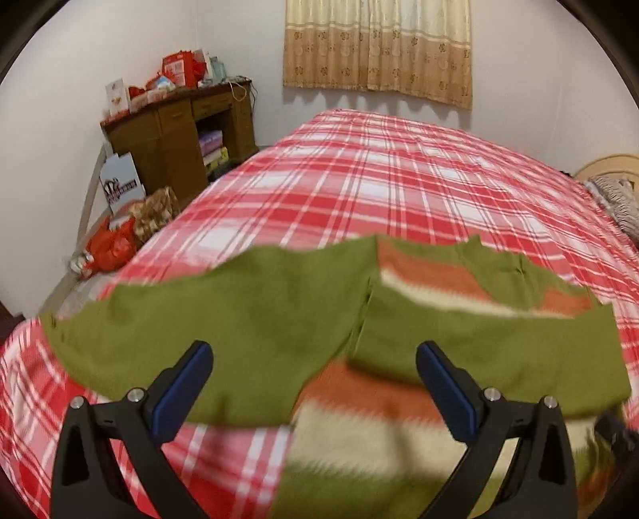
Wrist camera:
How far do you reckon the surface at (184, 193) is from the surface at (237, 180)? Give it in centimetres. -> 115.5
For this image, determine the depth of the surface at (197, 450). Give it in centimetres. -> 11.0
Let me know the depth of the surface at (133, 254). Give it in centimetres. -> 106.0
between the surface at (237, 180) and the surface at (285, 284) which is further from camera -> surface at (237, 180)
